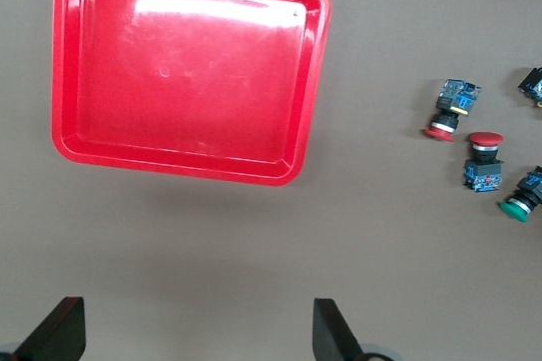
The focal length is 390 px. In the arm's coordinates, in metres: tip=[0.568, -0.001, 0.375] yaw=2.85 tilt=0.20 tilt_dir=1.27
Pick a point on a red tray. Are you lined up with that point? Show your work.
Red tray: pixel (186, 65)
Going straight down, the gripper lands at: (217, 127)
Error right in the picture ≈ -0.037 m
Error up in the picture ≈ 0.083 m
Picture right, in the arm's axes = (cos(yaw), sin(yaw)) = (cos(2.85), sin(2.85)) = (-0.958, 0.287)
Picture up, in the arm's axes = (-sin(yaw), cos(yaw)) = (-0.287, -0.958)
Move = error right × picture right + error up × picture up = -0.037 × (-0.958, 0.287) + 0.083 × (-0.287, -0.958) = (0.012, -0.090) m
Goal = tip + move = (0.568, -0.001) + (0.012, -0.090) = (0.580, -0.091) m
Length of the move = √(0.012² + (-0.090)²) = 0.091 m
Lined up (within 0.02 m)? 0.091 ≥ 0.02, so no
